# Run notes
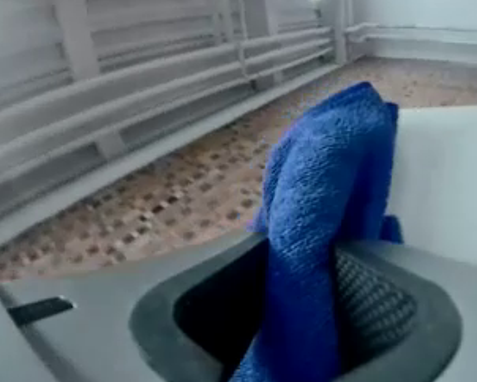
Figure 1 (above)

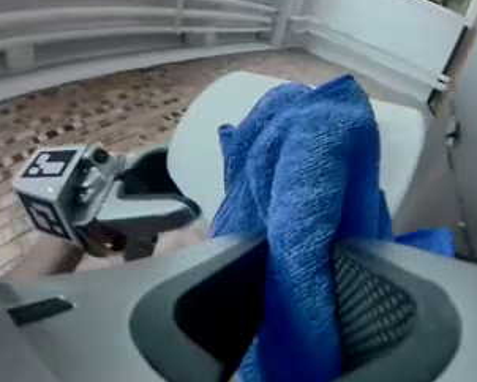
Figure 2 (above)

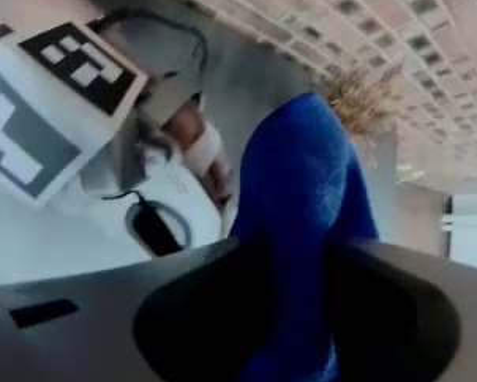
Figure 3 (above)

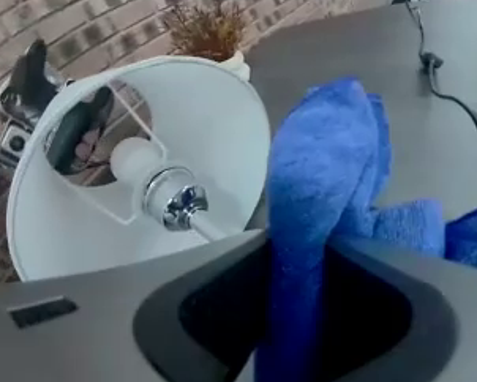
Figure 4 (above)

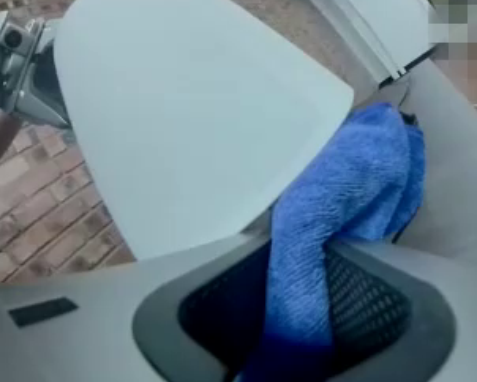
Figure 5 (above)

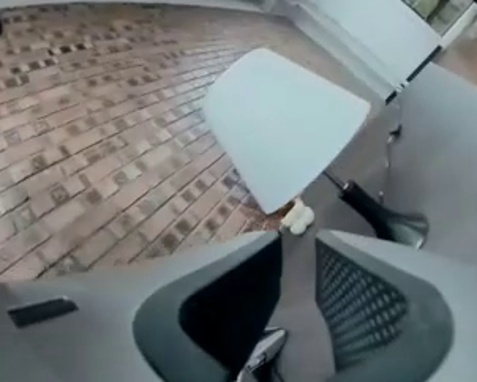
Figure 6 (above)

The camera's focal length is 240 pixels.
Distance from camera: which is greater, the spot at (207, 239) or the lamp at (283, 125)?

The spot at (207, 239)

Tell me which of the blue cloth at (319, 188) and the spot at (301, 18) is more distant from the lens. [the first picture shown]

The spot at (301, 18)

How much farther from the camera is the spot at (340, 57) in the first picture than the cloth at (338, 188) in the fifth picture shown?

8.3 ft

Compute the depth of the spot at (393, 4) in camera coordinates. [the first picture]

6.8 ft

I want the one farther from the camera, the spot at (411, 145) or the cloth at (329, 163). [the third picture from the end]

The spot at (411, 145)

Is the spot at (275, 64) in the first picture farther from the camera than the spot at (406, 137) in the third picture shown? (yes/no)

Yes

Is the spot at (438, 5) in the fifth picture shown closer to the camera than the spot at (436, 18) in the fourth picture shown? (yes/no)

No

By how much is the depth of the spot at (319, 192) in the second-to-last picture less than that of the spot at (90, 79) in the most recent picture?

2.6 ft

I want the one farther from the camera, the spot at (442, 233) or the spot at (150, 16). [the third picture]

The spot at (442, 233)

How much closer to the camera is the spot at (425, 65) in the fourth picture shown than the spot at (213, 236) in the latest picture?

1.8 ft

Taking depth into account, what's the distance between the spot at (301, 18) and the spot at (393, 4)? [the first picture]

4.6 ft

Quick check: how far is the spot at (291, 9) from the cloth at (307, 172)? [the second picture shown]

11.2 ft

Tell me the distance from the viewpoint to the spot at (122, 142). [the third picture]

0.4 ft

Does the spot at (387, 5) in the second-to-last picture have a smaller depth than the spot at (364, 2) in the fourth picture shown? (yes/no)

No

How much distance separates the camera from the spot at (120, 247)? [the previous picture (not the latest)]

2.3 ft

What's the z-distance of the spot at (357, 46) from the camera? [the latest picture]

9.2 ft

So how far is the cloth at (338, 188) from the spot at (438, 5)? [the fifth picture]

13.6 ft

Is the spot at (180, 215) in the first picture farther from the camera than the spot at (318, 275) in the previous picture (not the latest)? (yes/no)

Yes

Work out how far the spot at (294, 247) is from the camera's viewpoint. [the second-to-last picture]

0.3 ft

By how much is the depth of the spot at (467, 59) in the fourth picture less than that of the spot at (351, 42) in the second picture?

7.9 ft

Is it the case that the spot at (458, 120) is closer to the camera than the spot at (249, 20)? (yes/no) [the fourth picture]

Yes

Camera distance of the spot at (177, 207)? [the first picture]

3.5 ft

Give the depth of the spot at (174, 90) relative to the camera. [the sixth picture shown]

3.6 ft

